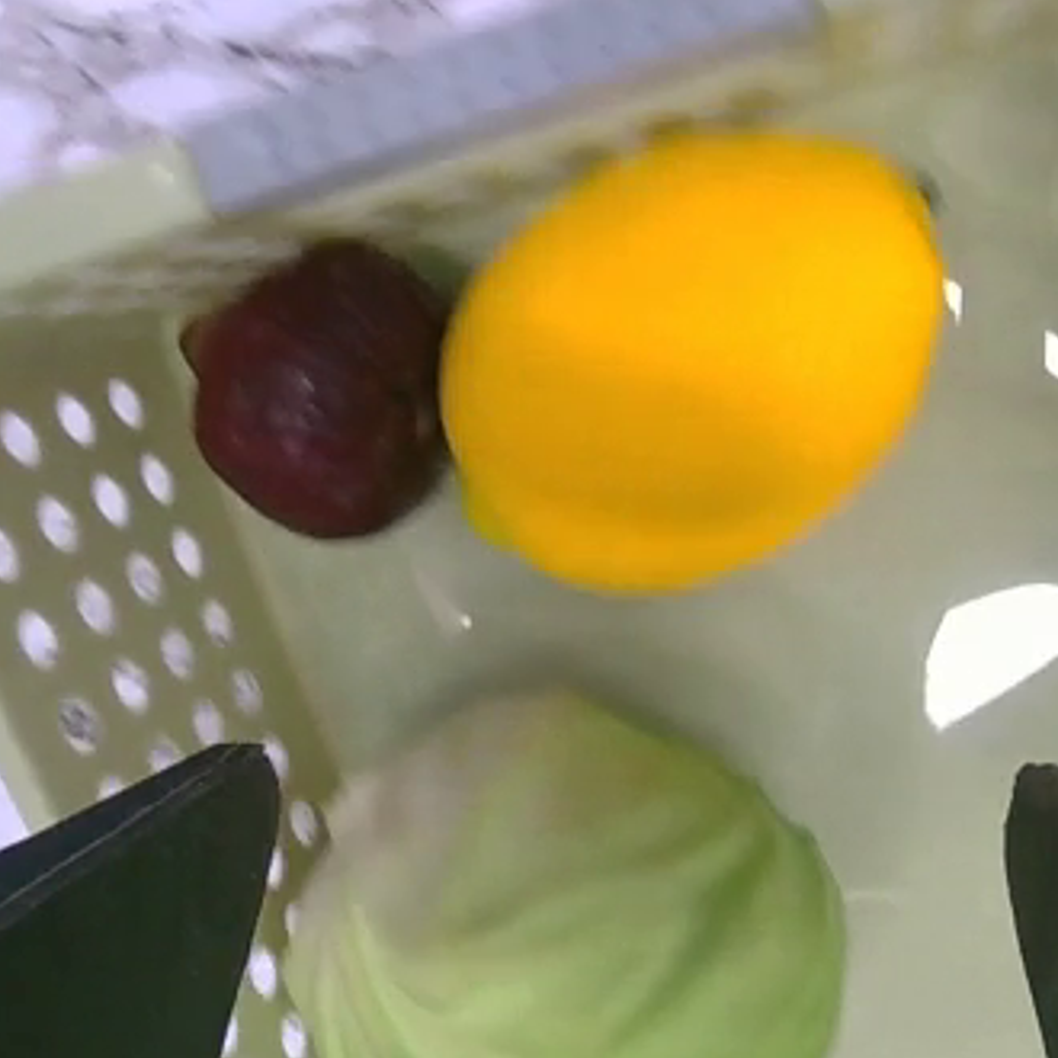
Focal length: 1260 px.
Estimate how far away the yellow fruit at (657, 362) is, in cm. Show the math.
Real size ≈ 7.6 cm
Edge pixels: (444, 362), (931, 362)
Size in pixels = 931 - 444 = 487 px
Depth = focal length · real size / size in pixels = 1260 · 7.6 / 487 = 19.7 cm
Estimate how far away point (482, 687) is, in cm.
26.6
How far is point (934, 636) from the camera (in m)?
0.251
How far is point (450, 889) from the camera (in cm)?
19.7
